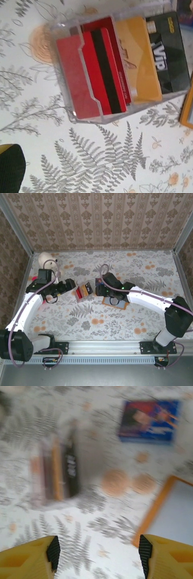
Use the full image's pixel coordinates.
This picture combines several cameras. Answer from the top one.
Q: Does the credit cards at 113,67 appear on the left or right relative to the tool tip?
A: left
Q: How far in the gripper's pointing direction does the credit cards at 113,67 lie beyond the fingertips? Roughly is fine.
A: 13 cm
